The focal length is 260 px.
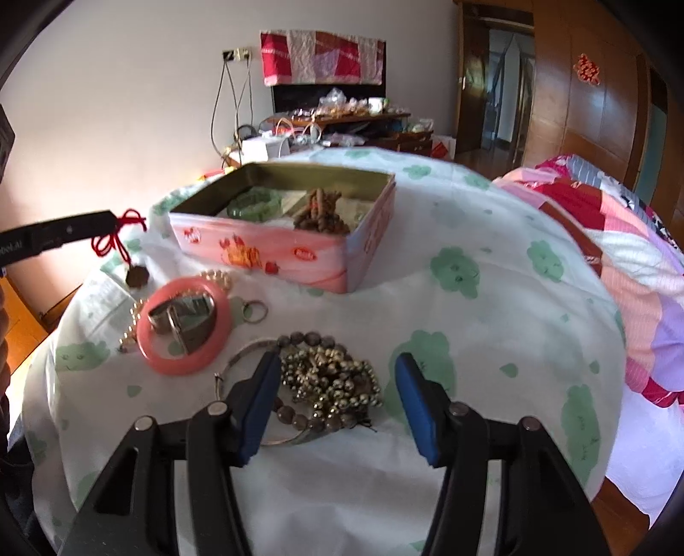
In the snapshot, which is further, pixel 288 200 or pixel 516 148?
pixel 516 148

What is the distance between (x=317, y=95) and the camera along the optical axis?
125.5 cm

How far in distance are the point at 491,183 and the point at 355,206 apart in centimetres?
24.0

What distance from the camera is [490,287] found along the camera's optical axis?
7.31 inches

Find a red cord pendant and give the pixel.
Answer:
(118, 240)

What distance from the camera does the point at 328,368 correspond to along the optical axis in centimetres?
12.7

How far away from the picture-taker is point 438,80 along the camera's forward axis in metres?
1.807

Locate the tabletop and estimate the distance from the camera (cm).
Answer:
[492, 342], 15.0 cm

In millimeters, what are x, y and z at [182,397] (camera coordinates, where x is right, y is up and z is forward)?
(-92, -64, 130)

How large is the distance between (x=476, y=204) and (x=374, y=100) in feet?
4.536

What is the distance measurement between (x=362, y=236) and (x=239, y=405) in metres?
0.136

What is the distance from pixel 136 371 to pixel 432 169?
1.483 feet

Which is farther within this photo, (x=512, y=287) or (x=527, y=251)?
(x=527, y=251)

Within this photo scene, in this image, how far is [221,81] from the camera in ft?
3.192

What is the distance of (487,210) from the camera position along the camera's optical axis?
277 millimetres

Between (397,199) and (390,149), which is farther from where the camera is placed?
(390,149)

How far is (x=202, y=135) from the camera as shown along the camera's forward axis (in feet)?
3.670

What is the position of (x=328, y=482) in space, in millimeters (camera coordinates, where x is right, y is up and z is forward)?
(-3, -89, 98)

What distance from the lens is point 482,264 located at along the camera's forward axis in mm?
205
